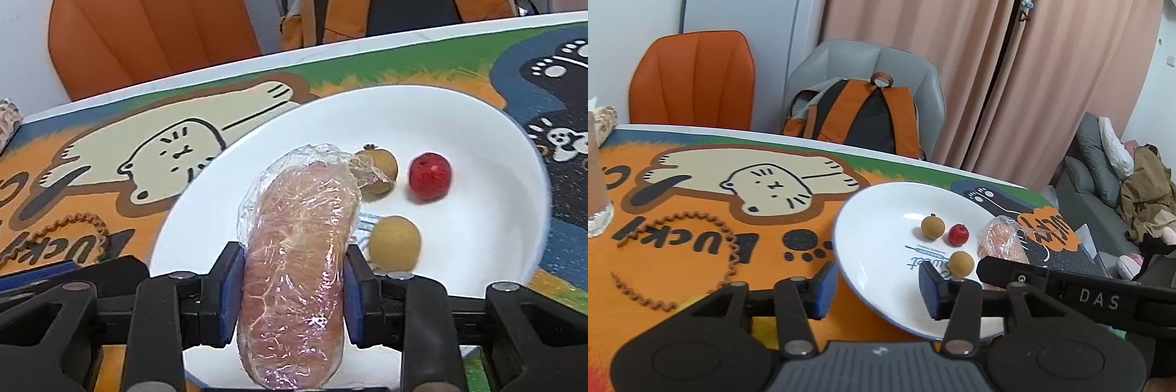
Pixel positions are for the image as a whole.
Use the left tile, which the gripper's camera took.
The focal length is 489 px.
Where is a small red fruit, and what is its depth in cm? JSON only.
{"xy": [429, 176], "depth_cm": 25.1}
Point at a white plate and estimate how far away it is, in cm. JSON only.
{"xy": [489, 136], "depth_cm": 24.2}
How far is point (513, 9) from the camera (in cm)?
57.8
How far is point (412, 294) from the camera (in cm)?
9.0
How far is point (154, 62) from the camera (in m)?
1.125
